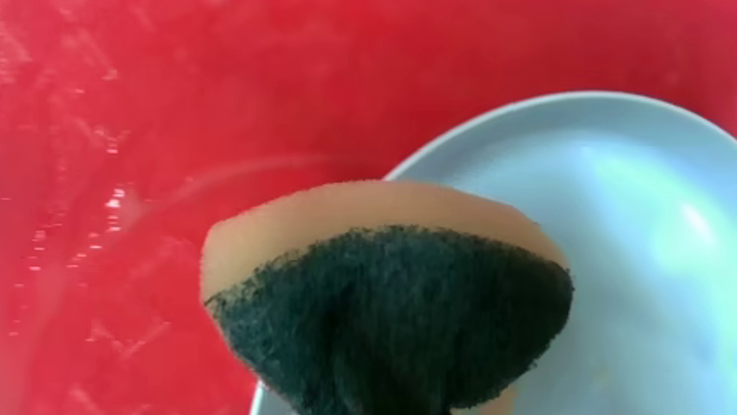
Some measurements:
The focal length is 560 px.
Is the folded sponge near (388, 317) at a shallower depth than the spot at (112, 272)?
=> Yes.
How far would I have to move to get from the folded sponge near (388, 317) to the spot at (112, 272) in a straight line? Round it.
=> Around 8 cm, point to point.
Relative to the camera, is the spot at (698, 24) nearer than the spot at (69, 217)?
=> No.
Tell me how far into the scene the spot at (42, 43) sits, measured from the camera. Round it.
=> About 13 cm.
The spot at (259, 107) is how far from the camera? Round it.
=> The camera is 14 cm from the spot at (259, 107).
